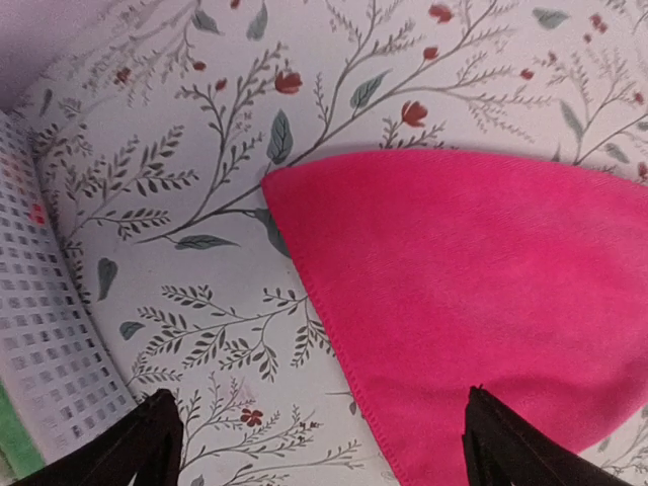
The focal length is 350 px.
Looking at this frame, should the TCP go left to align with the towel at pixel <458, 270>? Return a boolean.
false
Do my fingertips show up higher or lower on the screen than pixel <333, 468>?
higher
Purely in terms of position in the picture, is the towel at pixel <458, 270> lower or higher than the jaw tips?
higher
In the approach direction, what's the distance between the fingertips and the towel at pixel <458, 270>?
85 mm
